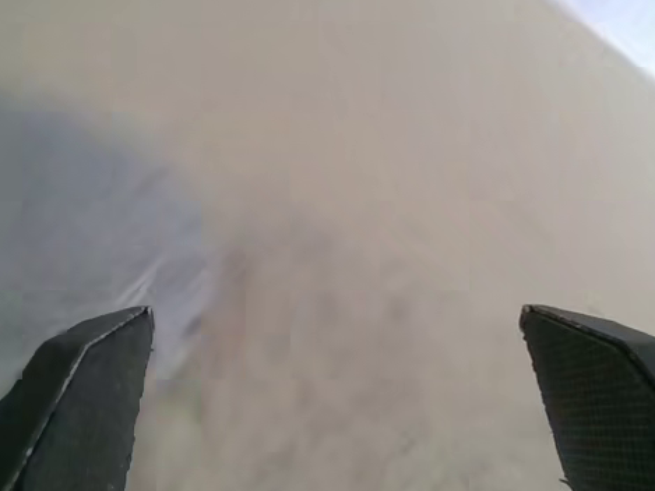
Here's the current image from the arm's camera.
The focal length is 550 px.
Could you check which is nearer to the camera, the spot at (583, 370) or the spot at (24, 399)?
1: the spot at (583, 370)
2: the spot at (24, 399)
2
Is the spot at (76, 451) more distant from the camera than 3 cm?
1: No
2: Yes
2
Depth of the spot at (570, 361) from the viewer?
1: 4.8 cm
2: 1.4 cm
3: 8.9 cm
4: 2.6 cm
3
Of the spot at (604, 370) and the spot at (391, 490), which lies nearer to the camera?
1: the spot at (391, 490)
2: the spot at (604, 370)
2
